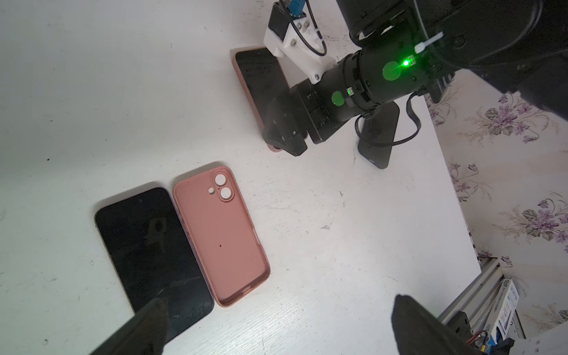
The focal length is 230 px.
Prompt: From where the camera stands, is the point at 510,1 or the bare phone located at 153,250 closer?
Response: Should be the point at 510,1.

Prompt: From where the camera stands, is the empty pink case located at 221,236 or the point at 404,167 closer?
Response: Should be the empty pink case located at 221,236.

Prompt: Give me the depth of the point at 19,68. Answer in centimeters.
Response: Roughly 23.1 cm from the viewpoint.

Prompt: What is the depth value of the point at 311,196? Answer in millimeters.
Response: That's 367 mm.

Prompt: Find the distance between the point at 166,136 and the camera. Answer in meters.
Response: About 0.283 m.

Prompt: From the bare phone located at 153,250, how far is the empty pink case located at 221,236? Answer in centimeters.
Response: About 7.4 cm.

